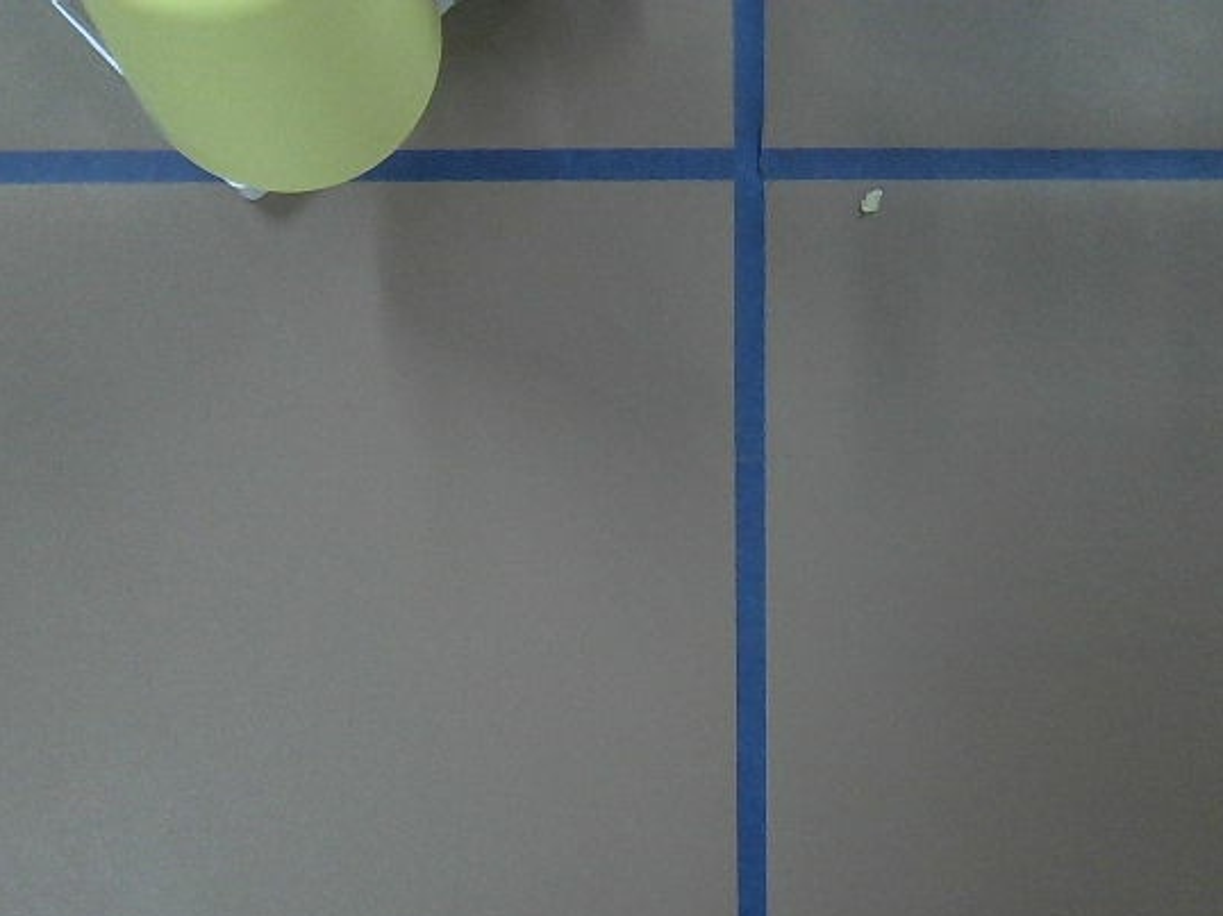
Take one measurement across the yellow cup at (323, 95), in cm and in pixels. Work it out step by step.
Actual span ≈ 6.5 cm
Edges: (137, 95), (428, 95)
Span in the image = 428 - 137 = 291 px
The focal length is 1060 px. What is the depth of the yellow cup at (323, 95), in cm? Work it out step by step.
Depth = focal length * actual span / span in the image = 1060 * 6.5 / 291 = 23.7 cm
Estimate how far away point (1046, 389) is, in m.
0.34
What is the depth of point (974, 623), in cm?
34.9
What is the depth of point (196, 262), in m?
0.33
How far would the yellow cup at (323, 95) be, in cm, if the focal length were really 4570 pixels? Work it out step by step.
Depth = focal length * actual span / span in the image = 4570 * 6.5 / 291 = 102.1 cm
